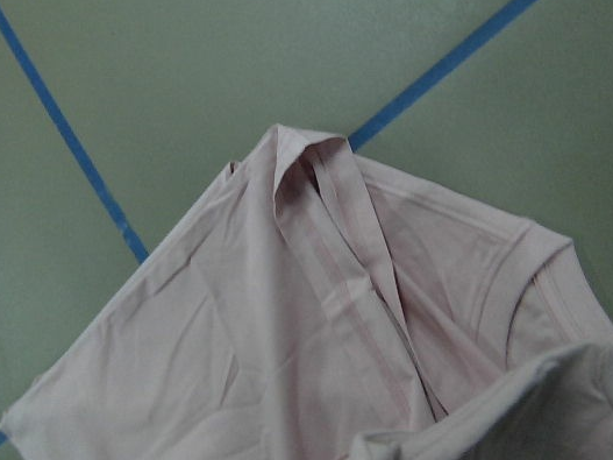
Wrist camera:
Give the 3D distance separating point (539,75) and point (379,69). Answer in a sentence.
They're about 90 mm apart.
Which of point (435,338) or point (75,113) is the shorter distance from the camera? Answer in a sentence.
The nearer one is point (435,338).
Check whether the distance from the camera to point (379,69) exceeds 510 mm. Answer yes or no.
no
